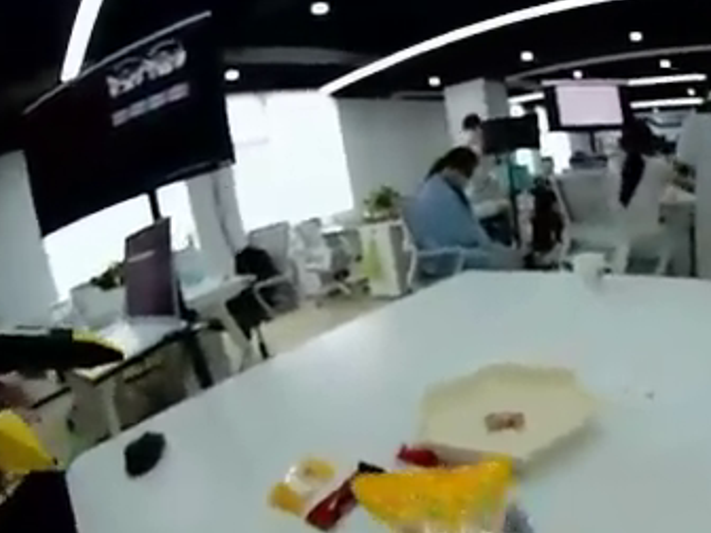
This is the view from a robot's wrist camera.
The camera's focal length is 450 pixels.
- Ranking the surface at (189, 77) and the surface at (392, 394) by distance from the camera, which comes out farther?
- the surface at (189, 77)
- How much farther from the camera is the surface at (506, 17) than the surface at (388, 495)?
- 352.4cm
- Is it the case that the surface at (466, 168) lies farther from the camera than the surface at (688, 350)?
- yep
- Give an estimate of the distance between the surface at (189, 77) and the surface at (388, 495).
- 95.5cm
- Tell me how far into the scene the surface at (629, 242) sits, measured from the camera.
- 190.5cm
- What's the straight distance from the surface at (506, 17) over to the surface at (466, 168)?
- 221.0cm
